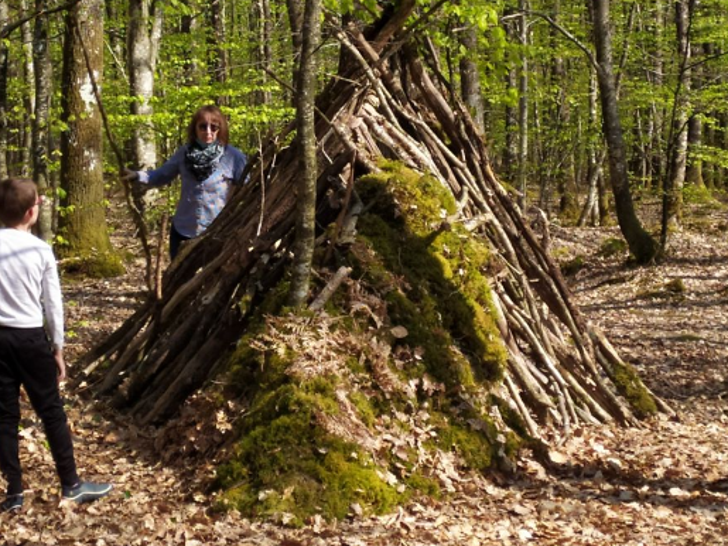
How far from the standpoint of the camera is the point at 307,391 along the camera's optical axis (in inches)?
221

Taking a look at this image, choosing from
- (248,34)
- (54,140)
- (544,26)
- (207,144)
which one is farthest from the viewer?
(544,26)

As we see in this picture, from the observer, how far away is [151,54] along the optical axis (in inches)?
574

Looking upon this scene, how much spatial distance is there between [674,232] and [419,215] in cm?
1222

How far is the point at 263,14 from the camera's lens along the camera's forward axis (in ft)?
79.2

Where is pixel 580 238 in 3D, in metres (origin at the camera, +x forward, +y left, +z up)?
(18.54, -4.12, 0.65)

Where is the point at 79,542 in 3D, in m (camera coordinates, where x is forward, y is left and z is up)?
(4.61, 1.43, -1.36)

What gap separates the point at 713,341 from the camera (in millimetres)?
10296

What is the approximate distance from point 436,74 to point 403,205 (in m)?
1.50

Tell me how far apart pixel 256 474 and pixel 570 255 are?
1192cm

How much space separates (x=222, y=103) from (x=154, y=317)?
9.25 meters

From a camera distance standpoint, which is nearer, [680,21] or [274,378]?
[274,378]

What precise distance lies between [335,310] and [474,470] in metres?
1.34

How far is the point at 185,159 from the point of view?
7.05 meters

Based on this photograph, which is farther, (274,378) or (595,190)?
(595,190)

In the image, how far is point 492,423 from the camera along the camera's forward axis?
611 cm

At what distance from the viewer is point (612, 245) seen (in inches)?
645

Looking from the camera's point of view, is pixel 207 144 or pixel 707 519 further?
pixel 207 144

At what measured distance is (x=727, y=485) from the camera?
6023 mm

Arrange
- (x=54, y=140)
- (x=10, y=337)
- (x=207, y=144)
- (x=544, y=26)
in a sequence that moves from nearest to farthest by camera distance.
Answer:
(x=10, y=337)
(x=207, y=144)
(x=54, y=140)
(x=544, y=26)

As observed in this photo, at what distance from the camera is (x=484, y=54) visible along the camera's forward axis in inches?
257

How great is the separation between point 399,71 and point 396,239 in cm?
151

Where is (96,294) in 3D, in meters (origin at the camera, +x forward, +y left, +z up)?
(12.10, 3.48, -0.28)
